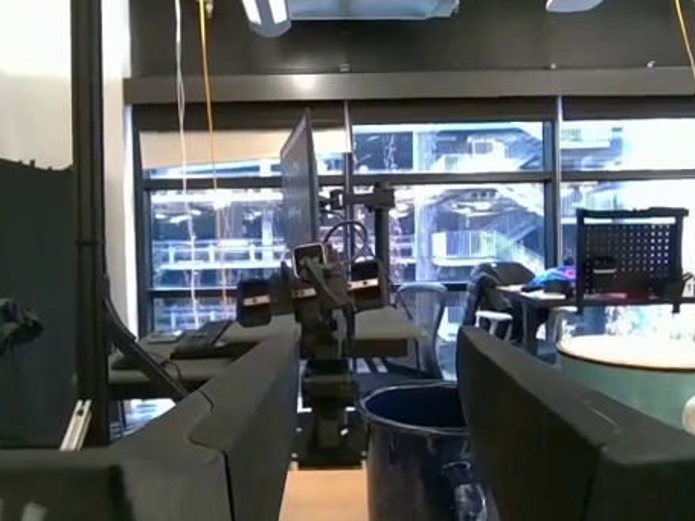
Query: Say the depth of the point at (503, 96).
Result: 3.71 meters
Query: Estimate depth: the black mug at pixel (413, 454).
Result: 0.26 meters
Query: The point at (540, 367) is it farther from camera than the point at (639, 34)?
Result: no
Query: Which is closest to the camera between the point at (326, 419) and the point at (290, 84)?
Result: the point at (326, 419)
Query: Quick one: depth of the point at (493, 253)?
Result: 3.81 meters
